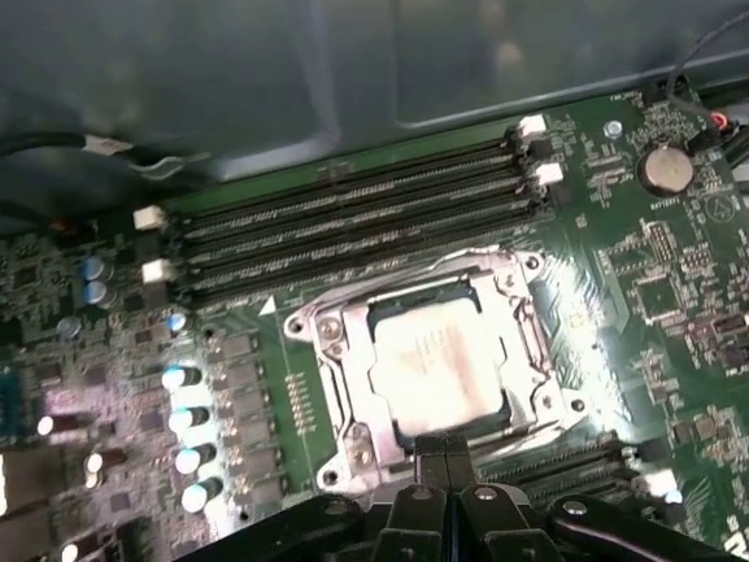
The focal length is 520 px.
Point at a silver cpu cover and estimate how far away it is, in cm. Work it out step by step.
Location: (431, 348)
Opposite edges: (326, 396), (542, 335)
Size in the image = sqrt((542 - 326)^2 + (396 - 335)^2) = 224 px
Physical size ≈ 8.3 cm
Depth = focal length * physical size / size in the image = 520 * 8.3 / 224 = 19.3 cm
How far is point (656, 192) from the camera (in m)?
0.210
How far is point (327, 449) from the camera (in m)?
0.185
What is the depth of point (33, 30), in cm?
11.6
